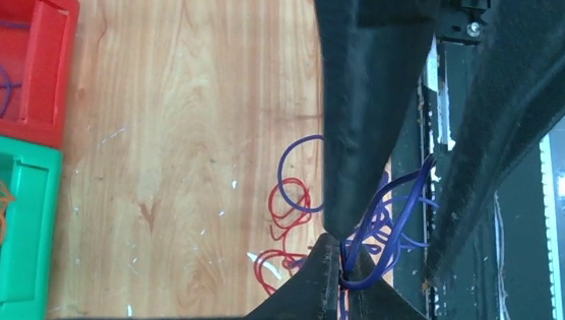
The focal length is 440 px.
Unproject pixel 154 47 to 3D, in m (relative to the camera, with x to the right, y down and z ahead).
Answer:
(-0.105, -0.094, 0.398)

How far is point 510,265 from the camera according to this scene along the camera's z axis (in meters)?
0.375

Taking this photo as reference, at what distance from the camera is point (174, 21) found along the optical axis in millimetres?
405

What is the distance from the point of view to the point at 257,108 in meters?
0.393

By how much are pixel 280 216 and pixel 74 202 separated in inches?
6.27

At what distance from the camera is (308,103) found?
399 mm

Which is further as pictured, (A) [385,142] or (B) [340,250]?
(B) [340,250]

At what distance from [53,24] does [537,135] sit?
0.354 metres

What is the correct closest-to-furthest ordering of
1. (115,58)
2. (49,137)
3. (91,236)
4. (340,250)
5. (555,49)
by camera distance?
1. (555,49)
2. (340,250)
3. (49,137)
4. (91,236)
5. (115,58)

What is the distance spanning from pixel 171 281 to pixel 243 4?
249 millimetres

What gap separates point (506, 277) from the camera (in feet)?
1.220

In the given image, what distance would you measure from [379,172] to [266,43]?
32.4cm

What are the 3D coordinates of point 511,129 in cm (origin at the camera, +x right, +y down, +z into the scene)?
(3.9, -0.5, 7.0)

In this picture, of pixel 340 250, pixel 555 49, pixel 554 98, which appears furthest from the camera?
pixel 340 250

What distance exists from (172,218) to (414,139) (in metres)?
0.225

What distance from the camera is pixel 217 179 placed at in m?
0.375

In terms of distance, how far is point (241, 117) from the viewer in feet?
1.279

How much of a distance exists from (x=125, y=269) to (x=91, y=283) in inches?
1.00

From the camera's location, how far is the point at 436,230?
8.4cm

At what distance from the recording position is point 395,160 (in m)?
0.396

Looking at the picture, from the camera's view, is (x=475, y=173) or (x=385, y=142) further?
(x=385, y=142)

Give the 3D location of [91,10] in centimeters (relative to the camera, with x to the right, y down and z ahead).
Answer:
(-15.6, -12.3, 40.1)
